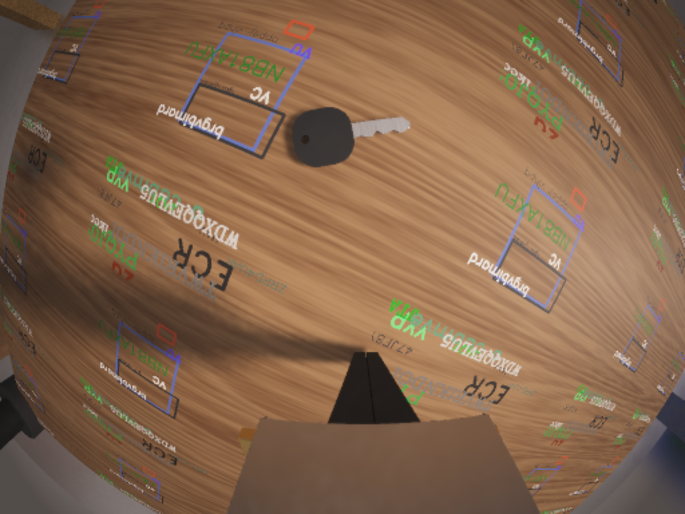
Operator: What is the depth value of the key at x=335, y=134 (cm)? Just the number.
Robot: 11.6
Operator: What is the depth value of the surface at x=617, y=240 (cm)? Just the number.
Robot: 12.8
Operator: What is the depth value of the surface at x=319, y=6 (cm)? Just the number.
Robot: 10.5
